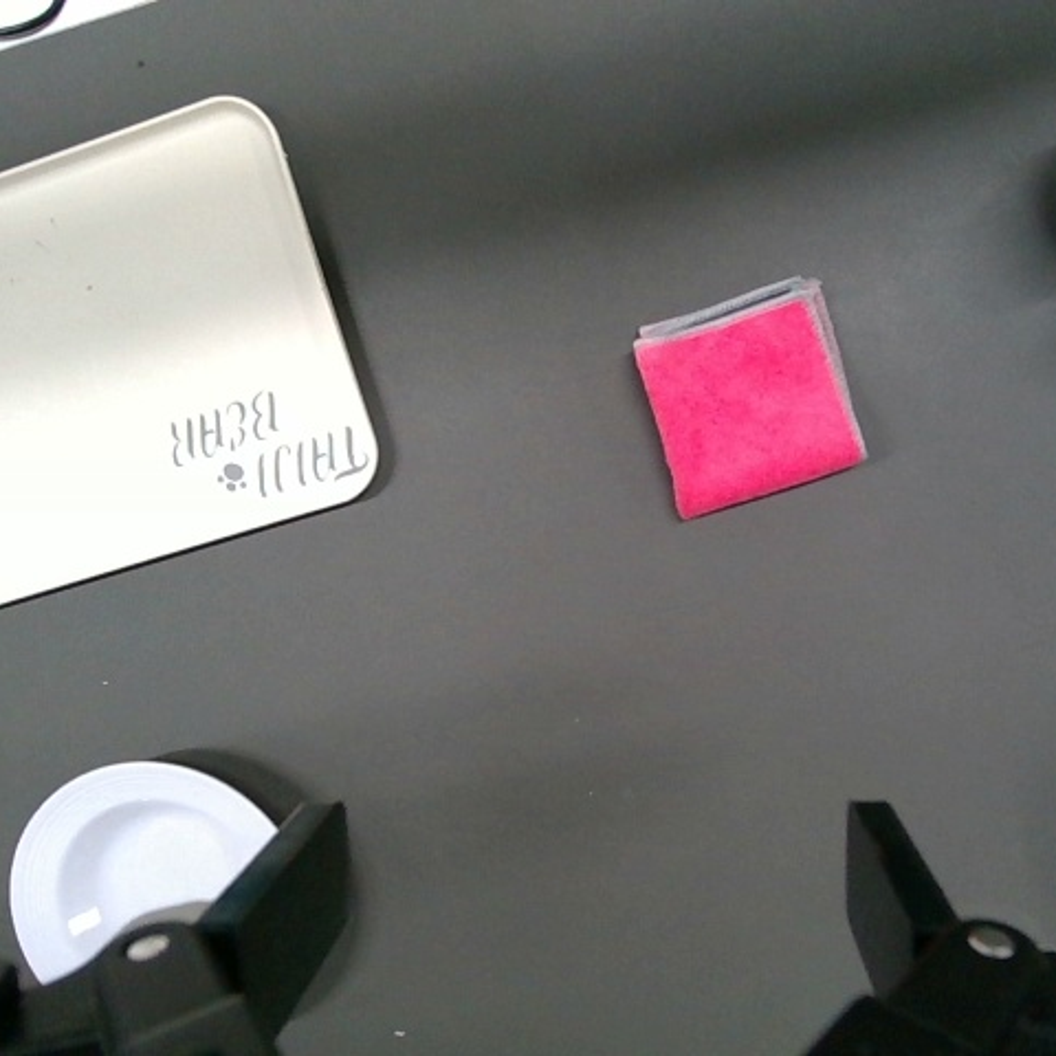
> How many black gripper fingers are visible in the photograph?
Two
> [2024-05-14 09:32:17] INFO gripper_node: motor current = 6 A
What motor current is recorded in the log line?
6 A
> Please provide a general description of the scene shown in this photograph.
The photograph shows a dark grey surface viewed from above, with a folded bright pink and grey cloth, a pale rectangular tray bearing printed lettering, and a round white dish. Two black gripper fingers extend into the view from the lower corners. Parts of other objects are visible at the edges of the frame.
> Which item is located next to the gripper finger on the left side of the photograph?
The round white dish
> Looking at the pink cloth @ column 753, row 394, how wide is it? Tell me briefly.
The width of the pink cloth @ column 753, row 394 is 0.118 metres.
